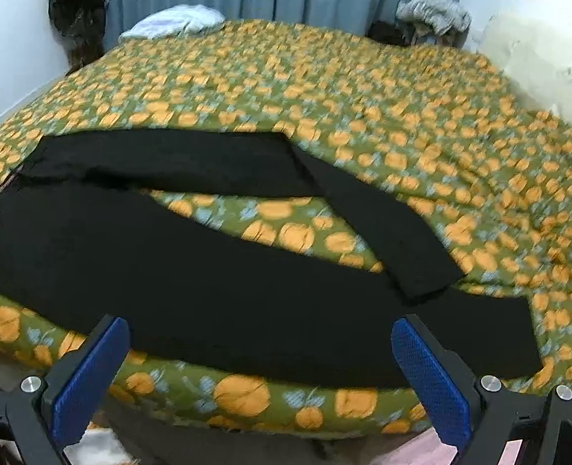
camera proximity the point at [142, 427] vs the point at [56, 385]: The point at [56, 385]
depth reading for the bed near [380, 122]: 74.3 centimeters
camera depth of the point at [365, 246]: 42.7 centimeters
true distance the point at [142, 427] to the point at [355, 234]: 67.1 centimeters
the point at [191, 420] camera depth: 28.5 centimeters
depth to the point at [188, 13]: 122.6 centimeters
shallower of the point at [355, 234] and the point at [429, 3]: The point at [355, 234]
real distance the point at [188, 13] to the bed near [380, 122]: 119.8 centimeters
